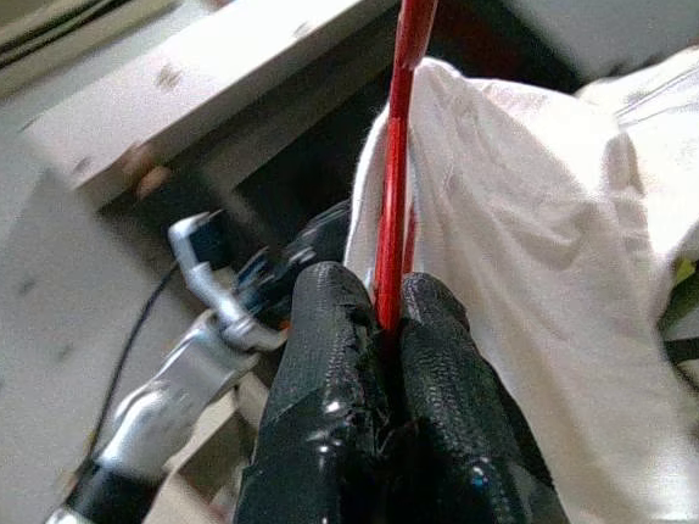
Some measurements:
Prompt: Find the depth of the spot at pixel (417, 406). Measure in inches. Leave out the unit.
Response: 2.5

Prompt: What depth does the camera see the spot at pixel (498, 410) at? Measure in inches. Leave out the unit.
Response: 2.5

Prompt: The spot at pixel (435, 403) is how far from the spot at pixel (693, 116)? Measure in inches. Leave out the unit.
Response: 18.8

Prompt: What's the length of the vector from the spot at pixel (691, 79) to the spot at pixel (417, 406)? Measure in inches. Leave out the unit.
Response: 20.2

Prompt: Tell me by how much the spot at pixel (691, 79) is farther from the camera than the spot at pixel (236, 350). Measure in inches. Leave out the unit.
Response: 2.6

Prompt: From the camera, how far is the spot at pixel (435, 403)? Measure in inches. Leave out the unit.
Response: 2.4

